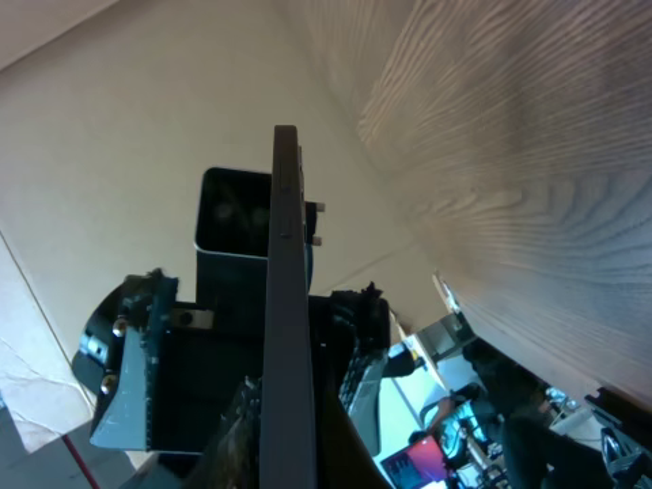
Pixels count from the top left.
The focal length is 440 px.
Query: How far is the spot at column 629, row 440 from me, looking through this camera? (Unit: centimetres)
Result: Maybe 34 centimetres.
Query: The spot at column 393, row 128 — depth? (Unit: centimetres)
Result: I'd say 56 centimetres.
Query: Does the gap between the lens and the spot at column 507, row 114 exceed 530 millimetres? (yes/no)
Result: No.
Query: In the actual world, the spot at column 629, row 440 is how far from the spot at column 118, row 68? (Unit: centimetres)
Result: Looks like 91 centimetres.
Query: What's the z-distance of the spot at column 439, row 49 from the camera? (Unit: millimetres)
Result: About 338 millimetres.
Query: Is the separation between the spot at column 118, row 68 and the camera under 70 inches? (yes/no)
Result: Yes.
